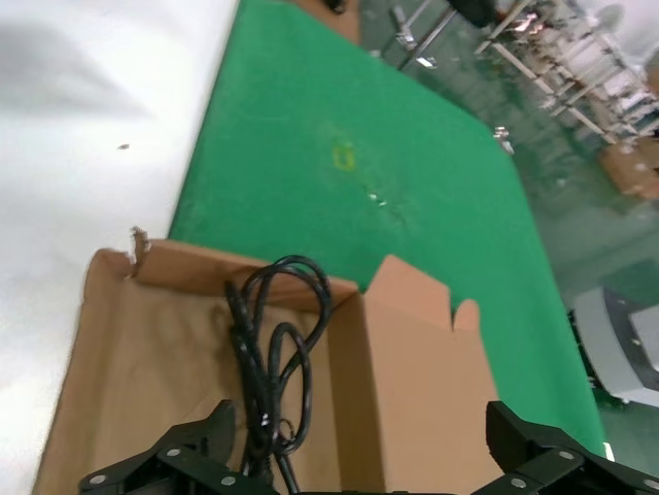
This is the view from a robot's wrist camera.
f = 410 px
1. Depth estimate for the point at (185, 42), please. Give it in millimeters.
475 mm
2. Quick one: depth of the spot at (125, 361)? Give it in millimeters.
272 mm
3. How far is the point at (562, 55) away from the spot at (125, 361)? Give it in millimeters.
4961 mm
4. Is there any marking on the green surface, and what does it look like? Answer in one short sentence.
Yes, there is a small yellow mark shaped roughly like a U or a zero.
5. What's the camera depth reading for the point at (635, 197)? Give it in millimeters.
4246 mm
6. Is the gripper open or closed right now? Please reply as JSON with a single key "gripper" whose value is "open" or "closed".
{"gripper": "open"}
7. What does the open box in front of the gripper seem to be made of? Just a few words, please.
Brown cardboard
